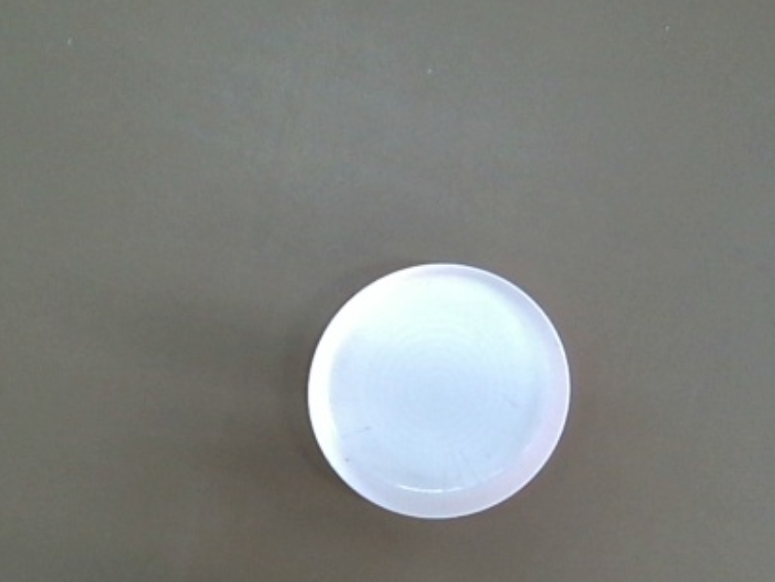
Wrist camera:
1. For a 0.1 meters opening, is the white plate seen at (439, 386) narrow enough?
no
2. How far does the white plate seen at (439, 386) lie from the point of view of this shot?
about 53.1 centimeters
